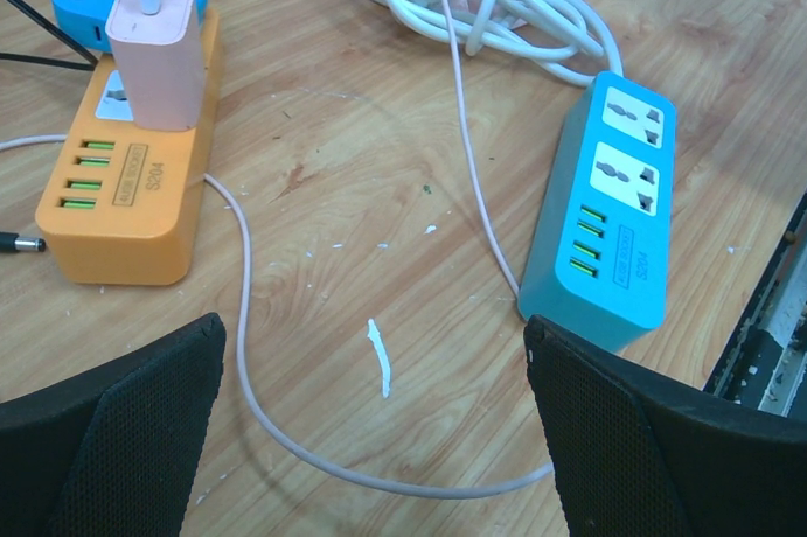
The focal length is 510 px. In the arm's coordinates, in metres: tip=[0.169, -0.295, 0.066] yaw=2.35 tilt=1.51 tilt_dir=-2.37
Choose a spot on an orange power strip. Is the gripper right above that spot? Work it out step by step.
Orange power strip: pixel (120, 201)
Where the gripper would land: (354, 396)
Error right in the image ≈ -0.093 m
Error up in the image ≈ 0.052 m
Image right, in the arm's axes = (cos(yaw), sin(yaw)) = (cos(2.35), sin(2.35)) = (-0.703, 0.711)
Image up, in the arm's axes = (-sin(yaw), cos(yaw)) = (-0.711, -0.703)
Move = error right * image right + error up * image up = -0.093 * (-0.703, 0.711) + 0.052 * (-0.711, -0.703) = (0.028, -0.103) m
Target = tip + move = (0.169, -0.295) + (0.028, -0.103) = (0.197, -0.398) m
Distance to move = sqrt(0.028^2 + (-0.103)^2) = 0.107 m
Lined up (within 0.02 m)? 0.107 >= 0.02, so no
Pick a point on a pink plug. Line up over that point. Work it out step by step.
Pink plug: pixel (154, 40)
Where the gripper would land: (354, 396)
Error right in the image ≈ -0.084 m
Error up in the image ≈ 0.093 m
Image right, in the arm's axes = (cos(yaw), sin(yaw)) = (cos(2.35), sin(2.35)) = (-0.703, 0.711)
Image up, in the arm's axes = (-sin(yaw), cos(yaw)) = (-0.711, -0.703)
Move = error right * image right + error up * image up = -0.084 * (-0.703, 0.711) + 0.093 * (-0.711, -0.703) = (-0.007, -0.125) m
Target = tip + move = (0.169, -0.295) + (-0.007, -0.125) = (0.162, -0.420) m
Distance to move = sqrt((-0.007)^2 + (-0.125)^2) = 0.125 m
Lined up before the move (within 0.02 m)? 0.125 >= 0.02, so no
